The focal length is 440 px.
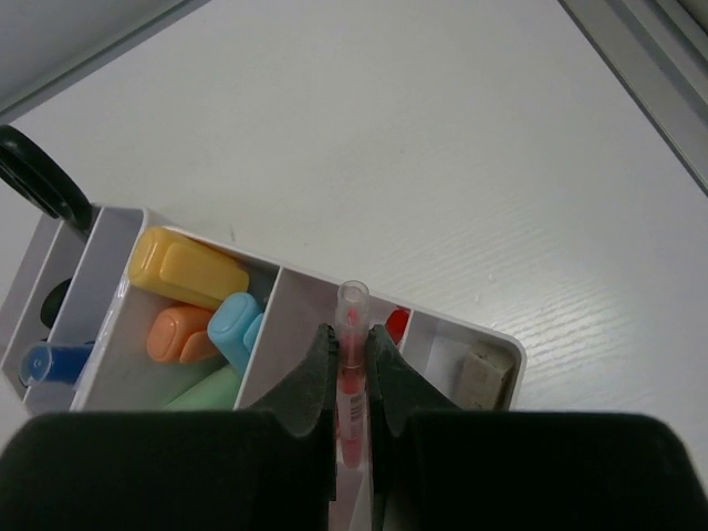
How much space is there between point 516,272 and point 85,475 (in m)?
0.250

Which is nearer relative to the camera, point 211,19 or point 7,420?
point 7,420

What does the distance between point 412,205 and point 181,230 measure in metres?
0.157

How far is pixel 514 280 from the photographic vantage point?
25.3 centimetres

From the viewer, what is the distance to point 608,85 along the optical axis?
267mm

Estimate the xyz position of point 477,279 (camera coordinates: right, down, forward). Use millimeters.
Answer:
(70, 6, 259)

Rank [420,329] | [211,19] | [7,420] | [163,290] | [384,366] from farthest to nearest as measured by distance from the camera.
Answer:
[211,19]
[7,420]
[420,329]
[163,290]
[384,366]

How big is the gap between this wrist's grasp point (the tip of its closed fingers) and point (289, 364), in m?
0.051

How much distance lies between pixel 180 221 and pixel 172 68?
14.3 cm

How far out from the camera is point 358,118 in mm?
306

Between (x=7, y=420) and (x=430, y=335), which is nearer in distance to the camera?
(x=430, y=335)

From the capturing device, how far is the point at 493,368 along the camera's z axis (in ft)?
0.646

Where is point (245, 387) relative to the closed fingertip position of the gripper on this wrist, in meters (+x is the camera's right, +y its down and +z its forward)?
(-0.040, 0.021, 0.012)

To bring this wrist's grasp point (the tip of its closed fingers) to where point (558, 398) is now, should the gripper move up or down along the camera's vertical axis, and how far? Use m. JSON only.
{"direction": "down", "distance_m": 0.047}

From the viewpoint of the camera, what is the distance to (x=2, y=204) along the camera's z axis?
0.377 metres

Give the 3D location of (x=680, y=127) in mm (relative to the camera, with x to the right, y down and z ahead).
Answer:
(190, -83, 254)

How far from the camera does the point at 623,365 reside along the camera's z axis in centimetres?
22.9

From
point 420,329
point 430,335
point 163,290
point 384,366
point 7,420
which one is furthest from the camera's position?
point 7,420

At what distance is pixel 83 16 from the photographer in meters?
0.407

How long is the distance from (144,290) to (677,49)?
331 mm

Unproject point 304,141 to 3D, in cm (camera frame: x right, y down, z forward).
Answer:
(-3.9, -9.2, 31.3)

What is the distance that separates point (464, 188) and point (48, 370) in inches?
9.15

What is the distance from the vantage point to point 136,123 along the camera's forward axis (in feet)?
1.177

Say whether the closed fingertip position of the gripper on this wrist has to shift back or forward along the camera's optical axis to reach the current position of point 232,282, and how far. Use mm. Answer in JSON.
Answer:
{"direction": "forward", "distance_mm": 26}

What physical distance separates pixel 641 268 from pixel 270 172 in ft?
0.796

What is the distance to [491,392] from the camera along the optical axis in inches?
7.92

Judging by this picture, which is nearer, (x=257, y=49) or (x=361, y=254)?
(x=361, y=254)
